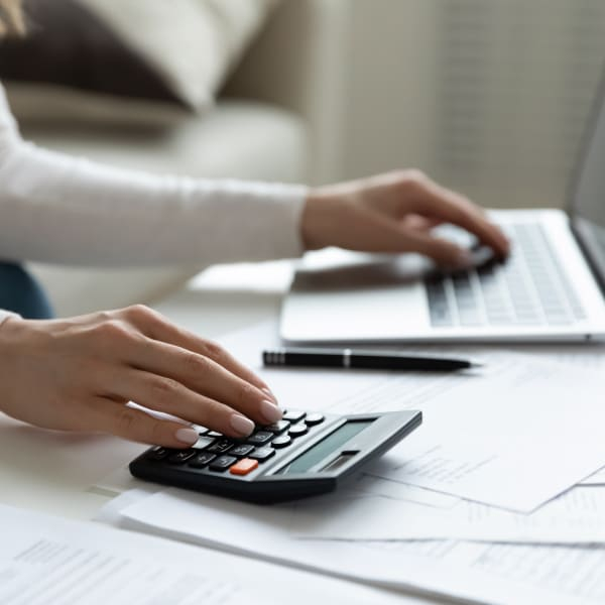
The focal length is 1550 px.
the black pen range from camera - 1002 mm
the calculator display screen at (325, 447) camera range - 826 mm
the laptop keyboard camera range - 1159 mm
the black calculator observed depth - 819 mm
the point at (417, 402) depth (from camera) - 934 mm
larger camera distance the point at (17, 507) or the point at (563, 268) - the point at (563, 268)
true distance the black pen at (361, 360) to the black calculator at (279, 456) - 195 mm
